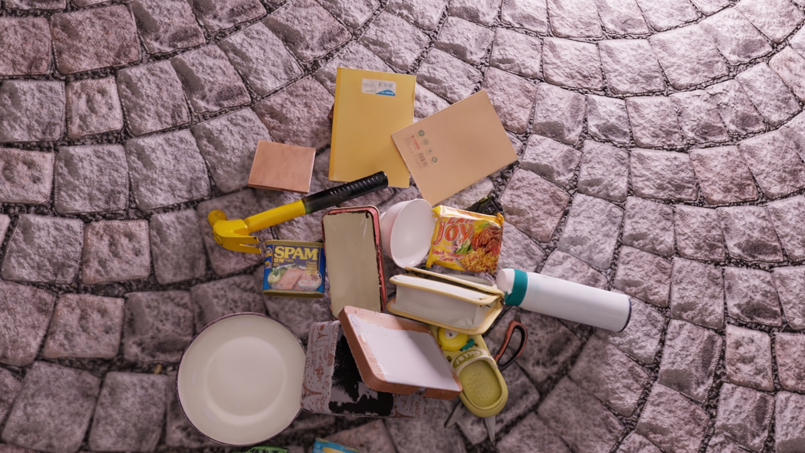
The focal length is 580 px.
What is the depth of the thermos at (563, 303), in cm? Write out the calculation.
Opposite edges: (495, 283), (630, 315)
True span across the view ≈ 23.5 cm
Span in the image = √((630 − 495)² + (315 − 283)²) = 139 px
Distance from the camera = focal length × true span ÷ span in the image = 580 × 23.5 ÷ 139 = 98.1 cm
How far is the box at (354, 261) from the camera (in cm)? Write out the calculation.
Opposite edges: (350, 207), (360, 308)
True span across the view ≈ 15.7 cm
Span in the image = √((360 − 350)² + (308 − 207)²) = 101 px
Distance from the camera = focal length × true span ÷ span in the image = 580 × 15.7 ÷ 101 = 90.2 cm
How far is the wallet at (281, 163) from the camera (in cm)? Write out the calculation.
Opposite edges: (252, 162), (312, 172)
True span across the view ≈ 10.2 cm
Span in the image = √((312 − 252)² + (172 − 162)²) = 61 px
Distance from the camera = focal length × true span ÷ span in the image = 580 × 10.2 ÷ 61 = 97.0 cm
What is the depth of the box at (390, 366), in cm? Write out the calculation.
Opposite edges: (303, 384), (461, 384)
True span across the view ≈ 22.3 cm
Span in the image = 461 − 303 = 158 px
Distance from the camera = focal length × true span ÷ span in the image = 580 × 22.3 ÷ 158 = 81.9 cm
